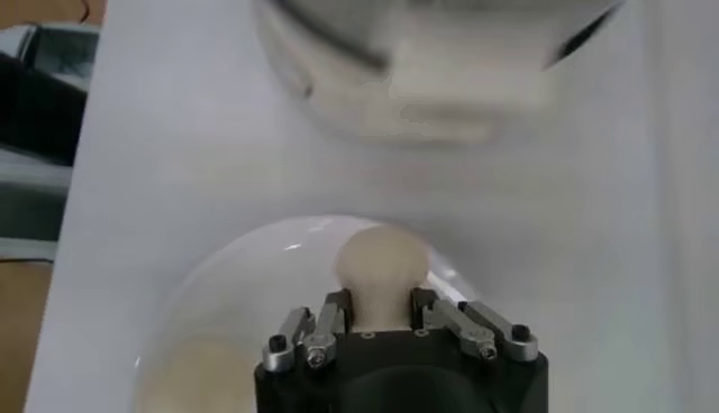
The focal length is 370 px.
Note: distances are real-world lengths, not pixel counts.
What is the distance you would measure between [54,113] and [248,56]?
0.65m

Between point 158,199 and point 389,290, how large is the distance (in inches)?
9.57

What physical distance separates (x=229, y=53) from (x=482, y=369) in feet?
1.21

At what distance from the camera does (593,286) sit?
0.38 m

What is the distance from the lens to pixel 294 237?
1.117ft

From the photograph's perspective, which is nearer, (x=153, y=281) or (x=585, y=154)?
(x=153, y=281)

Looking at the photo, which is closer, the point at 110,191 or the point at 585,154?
the point at 110,191

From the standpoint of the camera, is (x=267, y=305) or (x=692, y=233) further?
(x=692, y=233)

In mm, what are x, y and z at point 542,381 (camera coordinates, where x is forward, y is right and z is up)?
(136, 66, -63)

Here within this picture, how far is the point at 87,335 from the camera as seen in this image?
1.040 feet

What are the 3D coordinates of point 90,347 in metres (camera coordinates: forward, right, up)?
(0.316, -0.234, -0.117)

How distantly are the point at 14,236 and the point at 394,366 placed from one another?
1.03 meters

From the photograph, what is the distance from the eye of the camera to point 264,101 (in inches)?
14.61

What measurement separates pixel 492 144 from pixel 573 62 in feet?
0.48

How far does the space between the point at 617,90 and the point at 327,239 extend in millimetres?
374

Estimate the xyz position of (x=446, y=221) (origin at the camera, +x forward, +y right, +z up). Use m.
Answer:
(0.374, 0.083, -0.011)

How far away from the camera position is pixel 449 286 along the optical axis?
0.35 m

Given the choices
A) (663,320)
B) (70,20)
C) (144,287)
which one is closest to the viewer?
(144,287)

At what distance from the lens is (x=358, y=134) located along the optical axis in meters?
0.38

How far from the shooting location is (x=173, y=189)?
0.35m

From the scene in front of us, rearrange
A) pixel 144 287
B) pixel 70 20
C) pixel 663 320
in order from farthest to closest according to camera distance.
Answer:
1. pixel 70 20
2. pixel 663 320
3. pixel 144 287

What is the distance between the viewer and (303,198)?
0.36m

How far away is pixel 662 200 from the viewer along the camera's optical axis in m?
0.41
